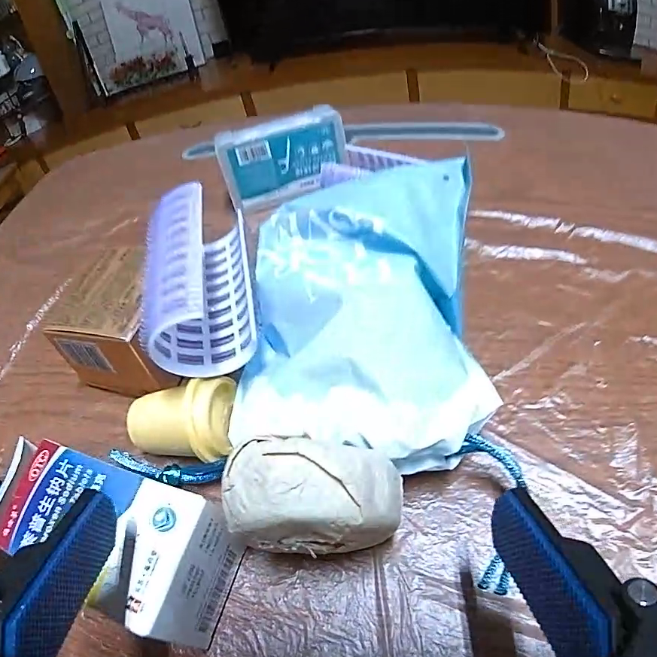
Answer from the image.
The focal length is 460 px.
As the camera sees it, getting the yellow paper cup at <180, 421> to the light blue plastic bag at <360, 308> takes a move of 6.4 centimetres to the right, 3.8 centimetres up and 2.1 centimetres back.
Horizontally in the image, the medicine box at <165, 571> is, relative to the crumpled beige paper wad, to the left.
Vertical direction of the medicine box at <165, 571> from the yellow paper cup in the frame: down
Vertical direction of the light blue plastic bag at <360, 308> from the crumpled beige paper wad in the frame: up
